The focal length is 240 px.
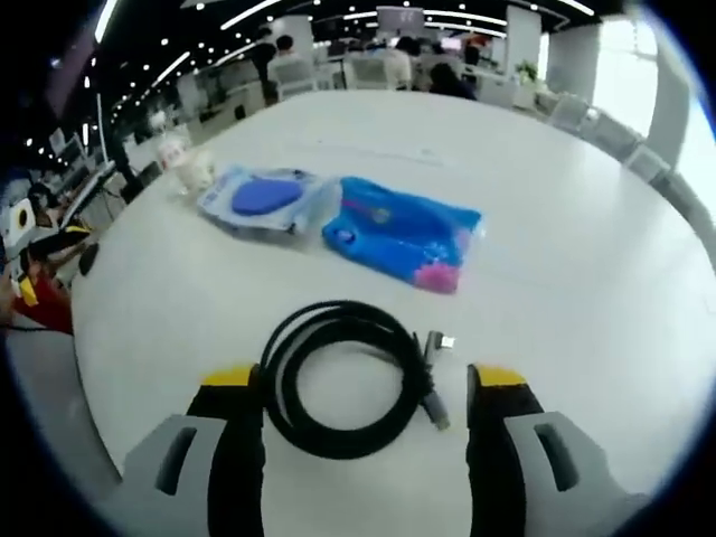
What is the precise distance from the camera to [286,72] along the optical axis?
73.27 inches

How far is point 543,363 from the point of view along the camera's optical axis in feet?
0.430

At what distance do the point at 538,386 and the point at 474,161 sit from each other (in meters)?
0.320

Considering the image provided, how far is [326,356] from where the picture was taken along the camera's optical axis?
0.515 feet

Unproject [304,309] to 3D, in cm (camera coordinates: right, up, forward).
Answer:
(-4.4, -3.4, 17.3)

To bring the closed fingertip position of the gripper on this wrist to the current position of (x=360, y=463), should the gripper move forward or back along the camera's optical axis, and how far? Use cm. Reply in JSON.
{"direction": "back", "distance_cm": 2.0}

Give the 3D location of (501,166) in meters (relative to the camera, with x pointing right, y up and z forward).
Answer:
(0.222, 0.157, 0.310)

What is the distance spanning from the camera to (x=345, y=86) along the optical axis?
2.762m

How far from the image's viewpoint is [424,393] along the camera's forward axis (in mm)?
120

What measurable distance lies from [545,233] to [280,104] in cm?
98.8

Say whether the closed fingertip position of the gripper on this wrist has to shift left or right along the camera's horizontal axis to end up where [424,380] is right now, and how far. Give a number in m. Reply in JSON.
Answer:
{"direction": "right", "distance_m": 0.025}

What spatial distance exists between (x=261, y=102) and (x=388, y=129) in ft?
13.721

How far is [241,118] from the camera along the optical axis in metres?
3.533

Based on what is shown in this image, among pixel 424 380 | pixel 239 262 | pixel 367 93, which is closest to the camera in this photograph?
pixel 424 380

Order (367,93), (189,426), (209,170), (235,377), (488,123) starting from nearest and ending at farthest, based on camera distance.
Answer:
(189,426) → (235,377) → (209,170) → (488,123) → (367,93)

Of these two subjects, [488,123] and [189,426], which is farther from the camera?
[488,123]

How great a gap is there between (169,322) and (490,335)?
0.966 feet

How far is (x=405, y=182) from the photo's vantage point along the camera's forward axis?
0.928 feet

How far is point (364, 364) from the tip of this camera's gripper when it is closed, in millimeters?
29

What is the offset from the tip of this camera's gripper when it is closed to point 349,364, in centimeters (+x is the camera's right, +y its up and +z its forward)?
(-2.0, -1.3, 2.4)

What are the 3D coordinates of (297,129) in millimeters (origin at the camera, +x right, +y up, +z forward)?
(-155, 319, 481)

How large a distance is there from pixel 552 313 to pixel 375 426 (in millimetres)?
169

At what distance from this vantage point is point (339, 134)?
416 millimetres

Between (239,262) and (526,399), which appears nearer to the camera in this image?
(526,399)

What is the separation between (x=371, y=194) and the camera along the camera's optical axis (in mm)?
204

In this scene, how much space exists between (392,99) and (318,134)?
1.217 feet

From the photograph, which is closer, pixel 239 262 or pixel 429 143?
pixel 239 262
